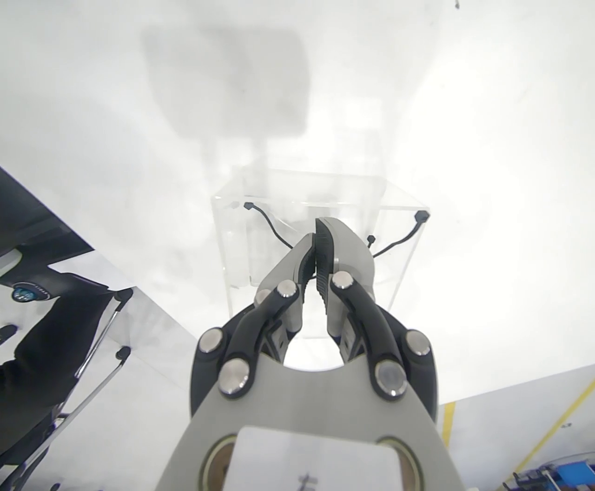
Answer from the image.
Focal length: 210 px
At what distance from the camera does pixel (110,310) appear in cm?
Roughly 101.7 centimeters from the viewpoint.
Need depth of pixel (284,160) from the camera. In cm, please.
12.1 centimeters.
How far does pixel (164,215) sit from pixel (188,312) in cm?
I'd say 9.5 centimeters.
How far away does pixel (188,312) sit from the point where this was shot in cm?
Roughly 18.1 centimeters.
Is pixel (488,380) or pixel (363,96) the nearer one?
Pixel (363,96) is nearer the lens.
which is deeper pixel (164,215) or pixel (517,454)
I'd go with pixel (517,454).
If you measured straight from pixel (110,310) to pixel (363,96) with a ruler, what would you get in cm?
About 145.0 centimeters, straight-line.
